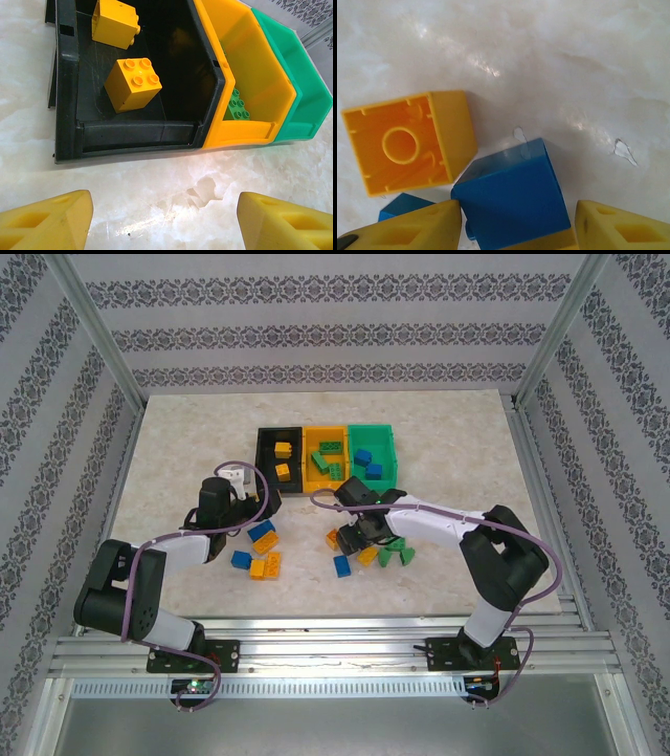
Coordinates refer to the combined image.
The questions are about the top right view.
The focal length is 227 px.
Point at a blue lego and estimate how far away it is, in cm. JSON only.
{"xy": [511, 198], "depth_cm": 8.7}
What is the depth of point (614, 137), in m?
0.112
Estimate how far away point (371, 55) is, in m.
0.113
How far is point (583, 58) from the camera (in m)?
0.107
